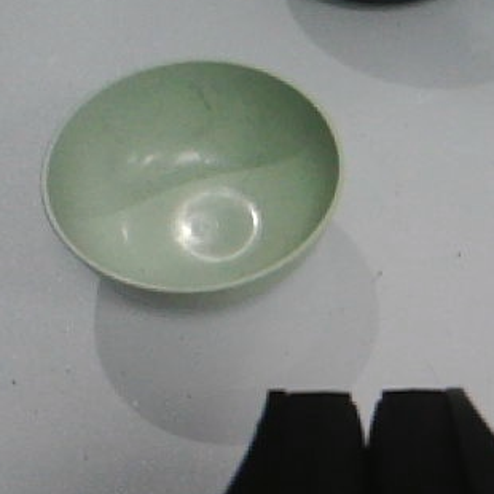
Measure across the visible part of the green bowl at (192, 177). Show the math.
Real size ≈ 13.5 cm
Edge pixels: (43, 177), (338, 177)
Apparent size = 338 - 43 = 295 px
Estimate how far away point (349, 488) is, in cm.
9.1
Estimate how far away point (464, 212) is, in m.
0.426
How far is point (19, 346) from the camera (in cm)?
36.8
